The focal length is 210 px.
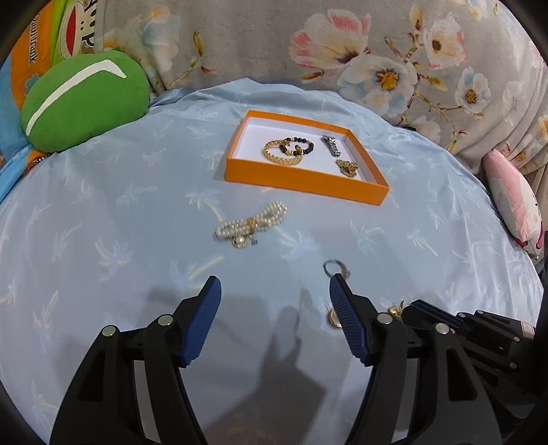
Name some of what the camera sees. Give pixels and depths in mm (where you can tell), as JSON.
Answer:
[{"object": "orange tray", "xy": [301, 180], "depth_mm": 238}, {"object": "silver ring", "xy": [336, 269]}, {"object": "black bead bracelet", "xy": [301, 144]}, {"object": "pink plush", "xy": [514, 202]}, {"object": "gold chain bracelet", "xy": [281, 154]}, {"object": "pearl bracelet", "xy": [252, 224]}]

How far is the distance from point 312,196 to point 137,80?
49.6 centimetres

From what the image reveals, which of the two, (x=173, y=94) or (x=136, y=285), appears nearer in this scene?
(x=136, y=285)

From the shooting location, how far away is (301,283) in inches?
6.34

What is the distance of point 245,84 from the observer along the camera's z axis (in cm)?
41.0

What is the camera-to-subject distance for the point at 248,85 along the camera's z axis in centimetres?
41.0

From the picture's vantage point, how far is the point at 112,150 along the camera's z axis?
0.830 feet

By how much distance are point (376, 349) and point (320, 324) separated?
0.271 ft

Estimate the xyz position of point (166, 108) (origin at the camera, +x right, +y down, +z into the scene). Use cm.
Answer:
(-22.9, -24.1, 35.7)

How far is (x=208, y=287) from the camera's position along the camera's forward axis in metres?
0.101

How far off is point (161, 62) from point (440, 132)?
0.831 metres

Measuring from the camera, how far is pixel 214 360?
0.108 meters

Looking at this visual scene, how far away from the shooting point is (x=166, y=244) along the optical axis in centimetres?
16.4

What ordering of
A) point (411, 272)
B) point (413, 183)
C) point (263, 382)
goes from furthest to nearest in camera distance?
1. point (413, 183)
2. point (411, 272)
3. point (263, 382)

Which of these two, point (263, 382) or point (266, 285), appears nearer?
point (263, 382)

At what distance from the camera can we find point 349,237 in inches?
8.19

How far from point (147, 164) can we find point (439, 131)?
76.6 cm

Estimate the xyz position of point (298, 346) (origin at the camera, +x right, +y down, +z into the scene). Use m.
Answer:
(0.016, 0.084, 0.125)
